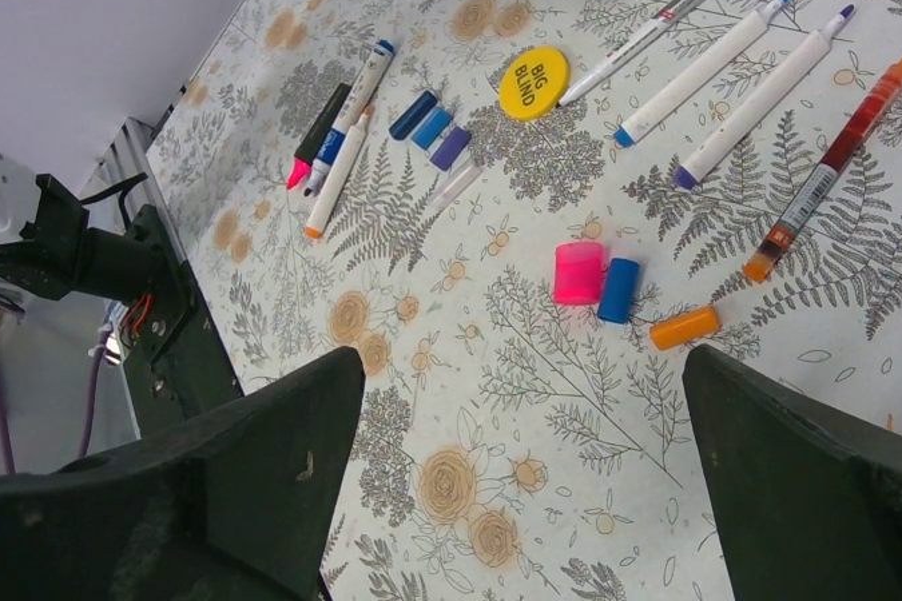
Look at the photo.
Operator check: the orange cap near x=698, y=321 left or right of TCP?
Right

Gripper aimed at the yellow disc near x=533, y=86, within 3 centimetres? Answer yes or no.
No

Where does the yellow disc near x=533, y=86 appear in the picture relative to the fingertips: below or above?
Above

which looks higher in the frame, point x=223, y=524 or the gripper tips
The gripper tips

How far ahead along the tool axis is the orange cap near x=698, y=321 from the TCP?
Approx. 7.5 centimetres

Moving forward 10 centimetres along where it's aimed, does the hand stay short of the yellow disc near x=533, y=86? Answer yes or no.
Yes

